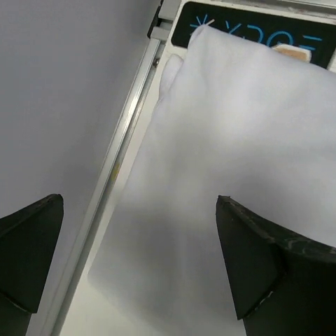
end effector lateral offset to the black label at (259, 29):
right 7.8 cm
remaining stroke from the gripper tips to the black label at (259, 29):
10.4 cm
